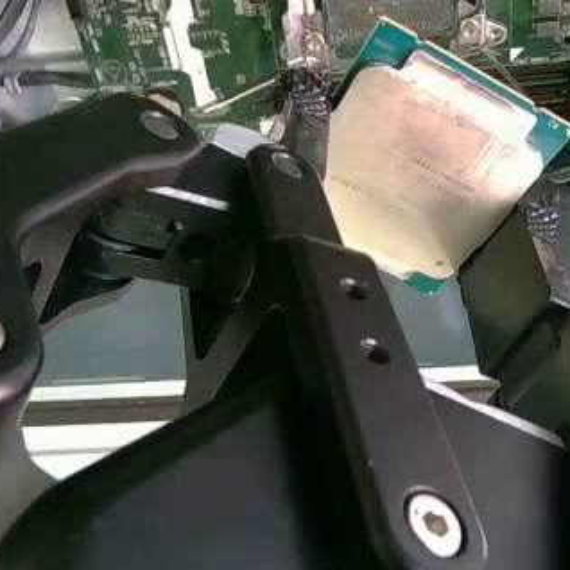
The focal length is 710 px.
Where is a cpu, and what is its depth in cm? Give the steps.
Pixel: (443, 169)
Endpoints: (332, 112), (507, 214)
Span in the image = √((507 - 332)² + (214 - 112)²) = 203 px
Physical span ≈ 4.1 cm
Depth = focal length × physical span / span in the image = 710 × 4.1 / 203 = 14.3 cm
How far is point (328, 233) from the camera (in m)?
0.100
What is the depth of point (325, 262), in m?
0.089
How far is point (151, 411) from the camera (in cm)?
24.5
